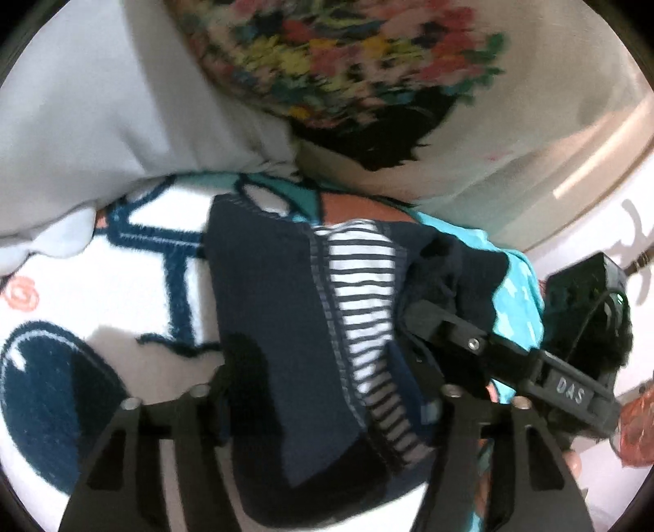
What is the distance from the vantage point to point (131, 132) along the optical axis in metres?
0.079

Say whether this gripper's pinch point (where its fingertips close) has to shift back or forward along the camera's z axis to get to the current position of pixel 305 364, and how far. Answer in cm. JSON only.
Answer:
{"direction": "back", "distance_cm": 3.1}

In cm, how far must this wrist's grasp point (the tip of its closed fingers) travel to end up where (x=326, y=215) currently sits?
10.0

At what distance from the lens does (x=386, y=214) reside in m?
0.234

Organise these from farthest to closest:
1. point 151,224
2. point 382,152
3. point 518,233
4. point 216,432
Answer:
point 518,233 > point 382,152 > point 151,224 > point 216,432

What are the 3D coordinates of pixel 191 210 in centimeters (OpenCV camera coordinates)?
(-8.2, -3.9, 13.5)

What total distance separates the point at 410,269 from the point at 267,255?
7.6 centimetres

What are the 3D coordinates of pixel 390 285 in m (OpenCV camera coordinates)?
(0.033, 0.006, 0.123)

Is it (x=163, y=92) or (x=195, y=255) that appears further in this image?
(x=195, y=255)

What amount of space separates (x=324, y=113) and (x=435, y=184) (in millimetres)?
122

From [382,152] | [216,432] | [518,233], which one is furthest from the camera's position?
[518,233]

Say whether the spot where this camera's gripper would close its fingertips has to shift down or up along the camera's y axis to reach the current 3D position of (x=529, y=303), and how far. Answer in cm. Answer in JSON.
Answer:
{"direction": "down", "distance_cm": 3.0}

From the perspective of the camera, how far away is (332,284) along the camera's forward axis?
11.1 cm

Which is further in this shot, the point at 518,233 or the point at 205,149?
the point at 518,233

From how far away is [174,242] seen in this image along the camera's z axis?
0.403 feet

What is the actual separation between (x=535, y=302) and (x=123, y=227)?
71.2 centimetres

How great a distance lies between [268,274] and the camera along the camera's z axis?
0.363 feet

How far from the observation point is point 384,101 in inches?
4.09

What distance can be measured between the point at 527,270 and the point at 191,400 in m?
0.698

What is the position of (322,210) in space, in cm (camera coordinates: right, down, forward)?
(-0.2, -4.9, 19.0)

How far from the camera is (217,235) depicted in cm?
12.0

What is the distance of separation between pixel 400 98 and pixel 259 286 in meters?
0.117

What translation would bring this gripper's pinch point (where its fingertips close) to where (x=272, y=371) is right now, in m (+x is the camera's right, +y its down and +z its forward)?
(-0.021, 0.005, -0.035)

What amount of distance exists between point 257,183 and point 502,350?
18.2 centimetres

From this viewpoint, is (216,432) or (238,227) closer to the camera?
(216,432)

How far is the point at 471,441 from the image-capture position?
4.9 centimetres

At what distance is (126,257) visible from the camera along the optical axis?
0.105 m
